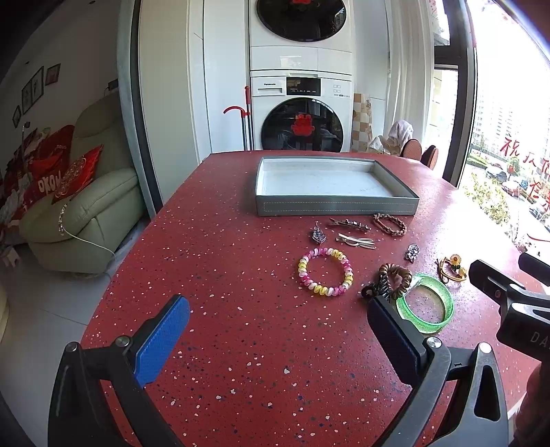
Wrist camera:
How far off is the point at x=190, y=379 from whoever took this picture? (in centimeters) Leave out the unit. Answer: 14
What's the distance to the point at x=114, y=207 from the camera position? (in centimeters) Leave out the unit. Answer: 79
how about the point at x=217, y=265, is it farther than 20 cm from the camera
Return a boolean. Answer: True
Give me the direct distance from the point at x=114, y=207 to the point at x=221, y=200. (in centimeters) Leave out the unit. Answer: 78
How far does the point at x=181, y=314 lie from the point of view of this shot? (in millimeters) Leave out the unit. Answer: 99
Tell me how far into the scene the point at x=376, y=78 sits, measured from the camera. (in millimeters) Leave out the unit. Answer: 1055
